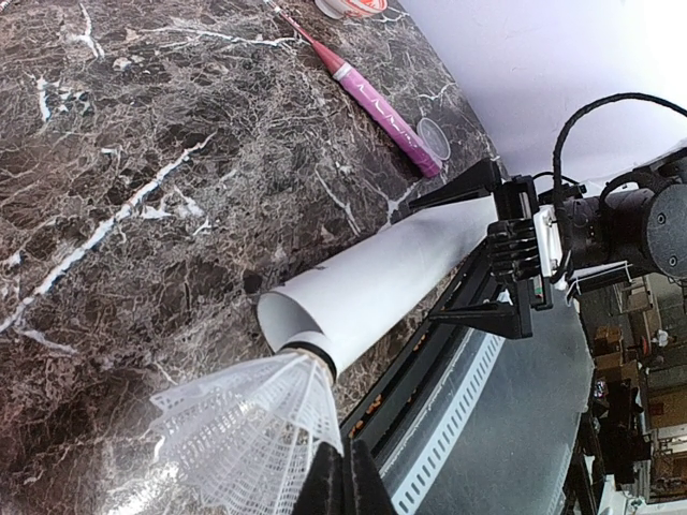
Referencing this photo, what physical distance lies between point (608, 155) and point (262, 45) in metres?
0.664

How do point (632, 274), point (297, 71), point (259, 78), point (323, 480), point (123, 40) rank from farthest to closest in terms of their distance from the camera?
point (632, 274) > point (297, 71) > point (259, 78) > point (123, 40) > point (323, 480)

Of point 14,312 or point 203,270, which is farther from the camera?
point 203,270

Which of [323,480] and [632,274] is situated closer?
[323,480]

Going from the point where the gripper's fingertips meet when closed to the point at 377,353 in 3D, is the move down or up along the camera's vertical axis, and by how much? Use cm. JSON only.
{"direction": "down", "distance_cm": 2.7}

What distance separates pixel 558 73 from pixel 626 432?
3.310m

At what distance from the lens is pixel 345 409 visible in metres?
0.272

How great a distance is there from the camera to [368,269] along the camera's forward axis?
24.0cm

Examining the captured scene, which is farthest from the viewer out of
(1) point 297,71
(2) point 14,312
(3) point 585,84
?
(3) point 585,84

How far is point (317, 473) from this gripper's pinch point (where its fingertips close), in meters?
0.022

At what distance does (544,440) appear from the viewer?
0.483m

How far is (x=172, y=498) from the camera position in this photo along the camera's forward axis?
0.173 meters

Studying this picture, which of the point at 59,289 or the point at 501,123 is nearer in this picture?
the point at 59,289

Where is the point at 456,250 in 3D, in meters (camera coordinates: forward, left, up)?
(0.299, -0.103, 0.007)

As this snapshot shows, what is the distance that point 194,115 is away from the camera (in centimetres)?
25.8

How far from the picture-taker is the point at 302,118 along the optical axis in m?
0.333

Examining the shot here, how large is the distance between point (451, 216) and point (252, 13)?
0.300 meters

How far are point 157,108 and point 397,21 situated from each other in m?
0.523

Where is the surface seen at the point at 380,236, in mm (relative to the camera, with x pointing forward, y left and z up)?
(275, -35, 17)

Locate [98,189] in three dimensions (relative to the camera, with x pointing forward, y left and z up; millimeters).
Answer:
(198, 150, 44)

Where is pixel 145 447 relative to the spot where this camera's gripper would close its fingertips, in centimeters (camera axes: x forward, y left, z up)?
(8.2, 11.2, -5.5)

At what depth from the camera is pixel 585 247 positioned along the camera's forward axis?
231 mm

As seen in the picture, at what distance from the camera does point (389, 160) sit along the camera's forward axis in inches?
15.81

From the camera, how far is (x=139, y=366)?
0.188 m

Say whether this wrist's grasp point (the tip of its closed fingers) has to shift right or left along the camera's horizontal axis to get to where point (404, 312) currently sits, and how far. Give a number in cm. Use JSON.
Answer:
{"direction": "right", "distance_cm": 4.6}

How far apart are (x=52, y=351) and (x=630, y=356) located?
4.976 m

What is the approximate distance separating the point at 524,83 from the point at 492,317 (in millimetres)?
602
